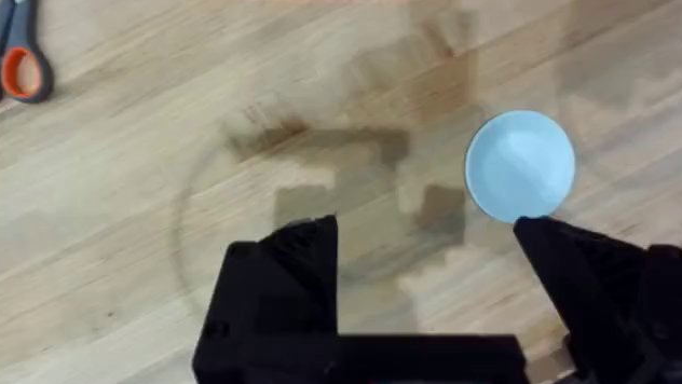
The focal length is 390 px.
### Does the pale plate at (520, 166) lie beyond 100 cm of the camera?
No.

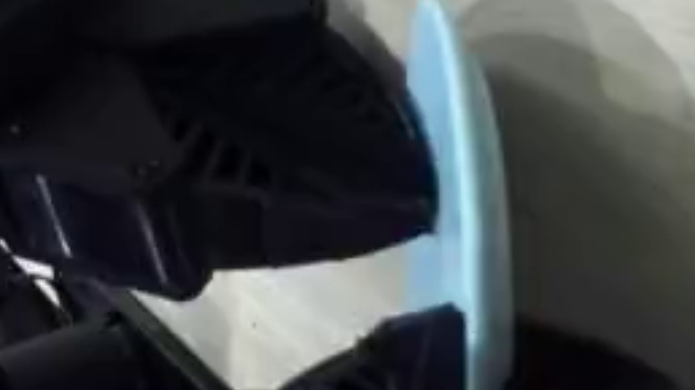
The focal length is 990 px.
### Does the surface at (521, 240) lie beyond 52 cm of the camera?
No.

